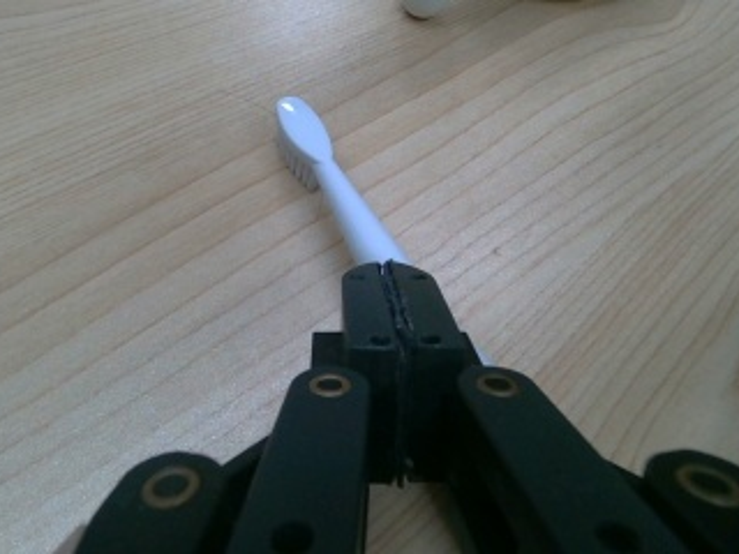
**Question:** i need the depth for point (405, 529)
[inches] Reply in plain English.
**Answer:** The depth of point (405, 529) is 4.2 inches.

**Question:** Could you tell me how far apart point (467, 402) and point (352, 63) really are (inches)? Reply in plain English.
**Answer:** Point (467, 402) and point (352, 63) are 5.3 inches apart.

**Question:** Measure the straight-line distance from point (405, 529) to point (733, 382). [inches] Reply in plain English.
**Answer:** Point (405, 529) and point (733, 382) sit about 3.7 inches from each other.

**Question:** Point (733, 382) or point (467, 402): which one is nearer the camera? Reply in plain English.
**Answer:** Weighing point (733, 382) against point (467, 402) for camera distance, the nearer is point (467, 402).

